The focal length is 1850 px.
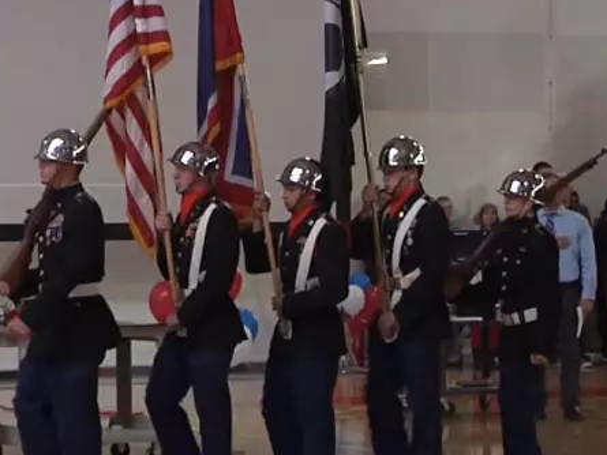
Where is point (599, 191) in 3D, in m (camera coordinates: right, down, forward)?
(3.10, -0.38, 19.61)

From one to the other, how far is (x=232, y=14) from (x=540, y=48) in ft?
31.2

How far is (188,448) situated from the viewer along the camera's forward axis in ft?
30.4

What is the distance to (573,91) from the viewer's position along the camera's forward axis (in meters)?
19.4

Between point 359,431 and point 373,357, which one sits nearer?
point 373,357

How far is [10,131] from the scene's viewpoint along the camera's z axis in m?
16.4

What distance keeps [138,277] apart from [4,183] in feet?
6.81

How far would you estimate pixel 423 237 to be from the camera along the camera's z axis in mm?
9020

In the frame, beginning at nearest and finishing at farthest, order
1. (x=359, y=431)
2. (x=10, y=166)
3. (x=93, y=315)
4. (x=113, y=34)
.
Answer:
(x=93, y=315)
(x=113, y=34)
(x=359, y=431)
(x=10, y=166)

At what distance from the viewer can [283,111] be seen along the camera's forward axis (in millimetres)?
17231

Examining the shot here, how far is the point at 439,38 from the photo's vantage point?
18919 mm

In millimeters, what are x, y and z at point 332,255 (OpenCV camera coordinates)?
(133, 131, 8673)

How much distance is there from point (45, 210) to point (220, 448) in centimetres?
139

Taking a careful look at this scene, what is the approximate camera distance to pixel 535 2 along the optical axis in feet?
63.2

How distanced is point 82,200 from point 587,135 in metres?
11.7

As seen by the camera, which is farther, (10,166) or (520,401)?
(10,166)

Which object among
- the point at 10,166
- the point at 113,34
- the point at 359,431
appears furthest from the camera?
the point at 10,166

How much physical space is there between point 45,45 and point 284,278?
8.18 m

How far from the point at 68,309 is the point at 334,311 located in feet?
4.19

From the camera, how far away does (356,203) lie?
18.1 meters

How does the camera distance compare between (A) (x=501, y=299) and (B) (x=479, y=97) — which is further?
(B) (x=479, y=97)

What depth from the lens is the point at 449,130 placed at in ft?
62.2

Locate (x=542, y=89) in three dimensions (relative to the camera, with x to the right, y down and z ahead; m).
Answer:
(2.47, -1.44, 19.35)
